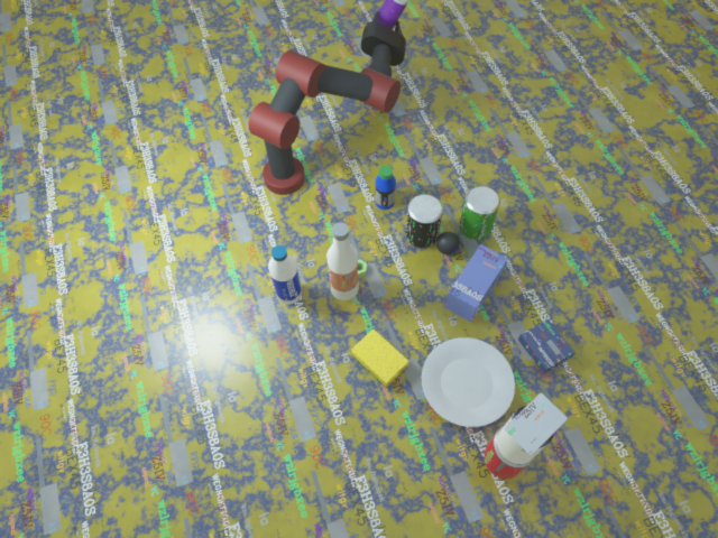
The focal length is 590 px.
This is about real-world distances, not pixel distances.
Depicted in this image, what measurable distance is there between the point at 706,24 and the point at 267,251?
142.7cm

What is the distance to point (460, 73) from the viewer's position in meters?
1.613

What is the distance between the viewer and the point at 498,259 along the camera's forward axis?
1.235 m

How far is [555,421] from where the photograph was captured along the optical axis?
2.960ft

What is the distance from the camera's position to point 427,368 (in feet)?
3.855

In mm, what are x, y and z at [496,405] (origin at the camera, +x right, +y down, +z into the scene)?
(266, 263, 1141)

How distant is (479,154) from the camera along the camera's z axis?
1470mm

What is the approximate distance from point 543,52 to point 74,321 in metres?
1.389

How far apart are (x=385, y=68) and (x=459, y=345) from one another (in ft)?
2.134

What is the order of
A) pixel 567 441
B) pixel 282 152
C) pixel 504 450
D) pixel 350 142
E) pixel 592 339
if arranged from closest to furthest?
1. pixel 504 450
2. pixel 567 441
3. pixel 592 339
4. pixel 282 152
5. pixel 350 142

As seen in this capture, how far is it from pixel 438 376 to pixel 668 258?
59.7 cm

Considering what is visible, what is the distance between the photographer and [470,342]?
3.939ft

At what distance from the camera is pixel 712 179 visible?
142.0 cm

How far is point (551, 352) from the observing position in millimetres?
1176

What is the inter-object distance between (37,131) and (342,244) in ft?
3.138

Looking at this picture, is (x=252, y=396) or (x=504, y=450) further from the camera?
(x=252, y=396)

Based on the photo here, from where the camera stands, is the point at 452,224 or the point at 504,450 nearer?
the point at 504,450

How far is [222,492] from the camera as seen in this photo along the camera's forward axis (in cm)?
107.9

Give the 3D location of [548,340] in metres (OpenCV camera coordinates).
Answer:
(0.381, 0.144, 1.190)

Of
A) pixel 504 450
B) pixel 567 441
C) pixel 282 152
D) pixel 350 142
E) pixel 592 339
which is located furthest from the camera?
pixel 350 142

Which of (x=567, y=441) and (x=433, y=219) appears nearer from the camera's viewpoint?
(x=567, y=441)

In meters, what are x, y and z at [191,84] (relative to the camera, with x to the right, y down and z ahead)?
(-0.456, -0.502, 1.605)

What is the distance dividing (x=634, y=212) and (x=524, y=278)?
33.0cm
